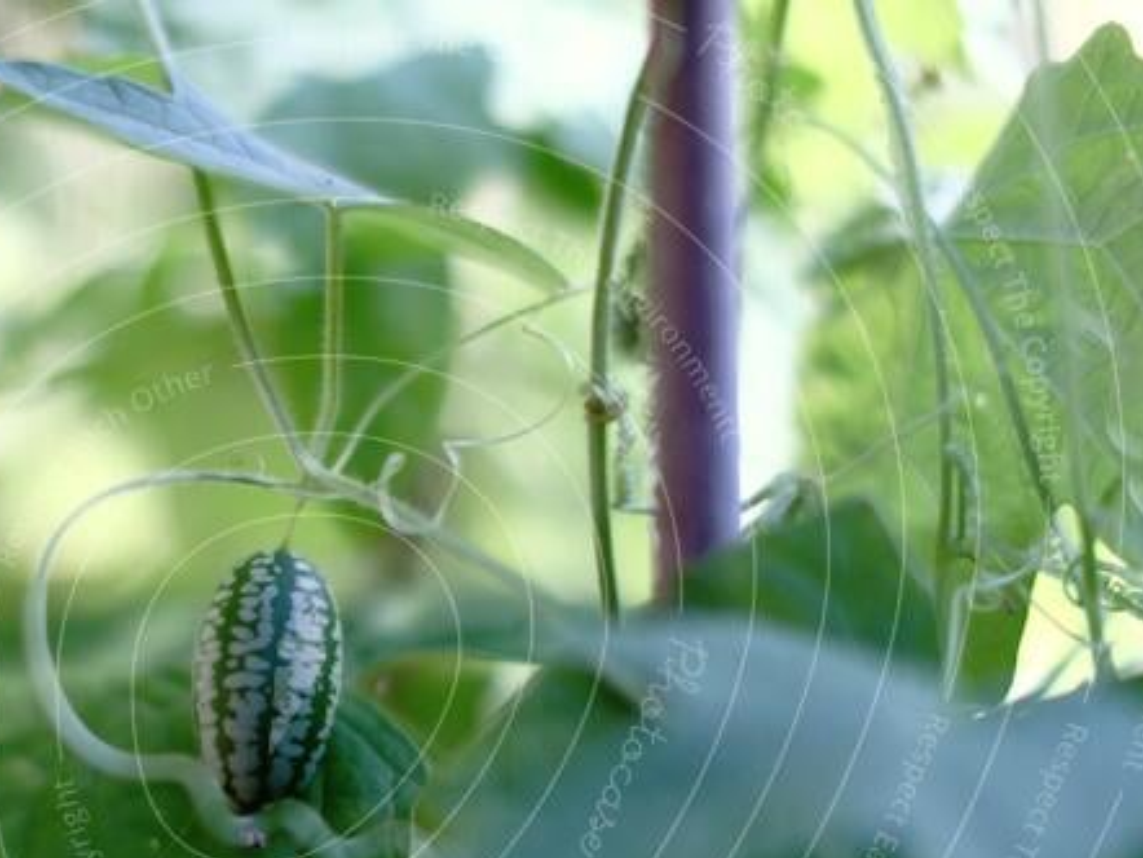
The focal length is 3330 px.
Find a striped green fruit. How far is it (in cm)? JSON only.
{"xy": [267, 678], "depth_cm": 32.8}
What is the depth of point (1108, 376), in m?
0.362
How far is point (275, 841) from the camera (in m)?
0.334
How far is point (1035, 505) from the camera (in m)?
0.360
